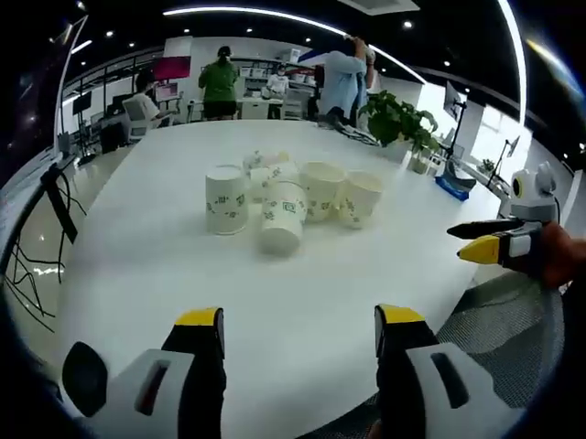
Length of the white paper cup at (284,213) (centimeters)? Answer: 10.2 centimeters.
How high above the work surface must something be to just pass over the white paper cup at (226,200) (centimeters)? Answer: 8.4 centimeters.
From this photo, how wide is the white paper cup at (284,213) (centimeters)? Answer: 5.5 centimeters.
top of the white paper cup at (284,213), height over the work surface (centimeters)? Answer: 6.6 centimeters.
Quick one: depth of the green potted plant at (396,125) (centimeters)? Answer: 67.3 centimeters.
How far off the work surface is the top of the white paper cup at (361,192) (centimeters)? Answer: 7.9 centimeters.
